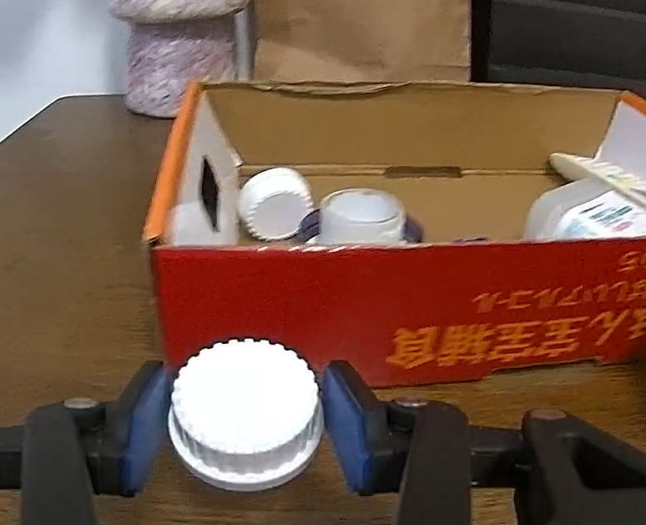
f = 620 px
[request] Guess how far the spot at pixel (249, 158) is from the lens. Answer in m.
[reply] 0.435 m
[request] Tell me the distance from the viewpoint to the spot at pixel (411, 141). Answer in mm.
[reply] 445 mm
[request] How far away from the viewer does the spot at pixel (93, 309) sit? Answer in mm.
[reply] 297 mm
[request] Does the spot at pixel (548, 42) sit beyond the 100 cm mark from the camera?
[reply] no
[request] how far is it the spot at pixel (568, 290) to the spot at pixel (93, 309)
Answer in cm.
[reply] 22.3 cm
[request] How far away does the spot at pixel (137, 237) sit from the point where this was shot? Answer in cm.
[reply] 36.3 cm
